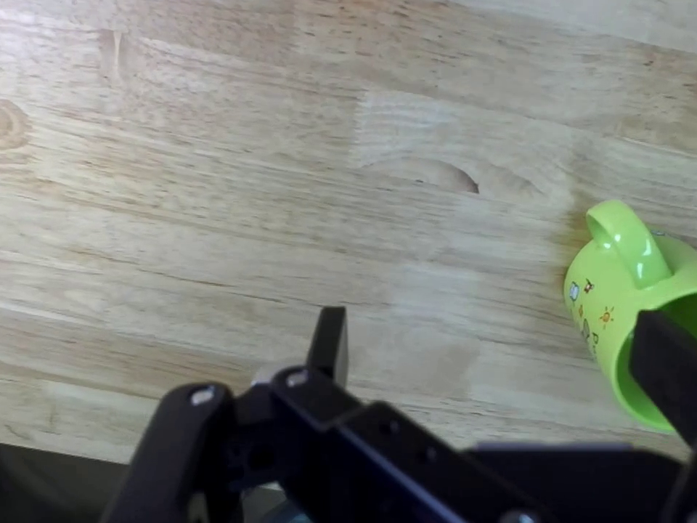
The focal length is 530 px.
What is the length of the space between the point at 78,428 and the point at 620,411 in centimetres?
41.5

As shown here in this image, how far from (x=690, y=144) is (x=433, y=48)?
0.163m

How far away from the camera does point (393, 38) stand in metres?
0.299

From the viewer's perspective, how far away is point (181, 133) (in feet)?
1.095

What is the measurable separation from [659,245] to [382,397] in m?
0.215

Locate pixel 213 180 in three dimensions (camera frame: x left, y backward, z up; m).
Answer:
(0.084, -0.343, 0.051)

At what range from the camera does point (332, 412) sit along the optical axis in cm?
10.3

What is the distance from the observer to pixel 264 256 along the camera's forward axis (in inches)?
14.16

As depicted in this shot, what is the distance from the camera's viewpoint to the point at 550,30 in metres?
0.288

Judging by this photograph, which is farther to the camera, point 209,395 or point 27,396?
point 27,396

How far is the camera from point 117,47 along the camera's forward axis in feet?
1.046

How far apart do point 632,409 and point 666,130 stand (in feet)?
0.535

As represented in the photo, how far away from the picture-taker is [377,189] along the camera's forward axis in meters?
0.334

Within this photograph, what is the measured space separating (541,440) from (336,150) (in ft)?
0.871

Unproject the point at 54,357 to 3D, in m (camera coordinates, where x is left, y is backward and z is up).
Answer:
(0.214, -0.410, -0.071)

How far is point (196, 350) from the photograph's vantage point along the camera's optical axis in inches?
15.52

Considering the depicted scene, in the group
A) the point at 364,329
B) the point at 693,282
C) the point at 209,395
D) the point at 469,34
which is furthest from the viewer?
the point at 364,329

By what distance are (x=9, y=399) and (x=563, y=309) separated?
1.368 feet

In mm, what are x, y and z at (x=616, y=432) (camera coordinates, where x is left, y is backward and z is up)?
(-202, -387, -129)

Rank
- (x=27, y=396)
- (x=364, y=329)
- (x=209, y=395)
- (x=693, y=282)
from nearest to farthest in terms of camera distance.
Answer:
(x=209, y=395) < (x=693, y=282) < (x=364, y=329) < (x=27, y=396)

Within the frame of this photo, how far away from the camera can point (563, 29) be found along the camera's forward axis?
0.287 meters

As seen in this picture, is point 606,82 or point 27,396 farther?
point 27,396

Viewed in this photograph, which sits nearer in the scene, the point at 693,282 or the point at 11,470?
the point at 693,282
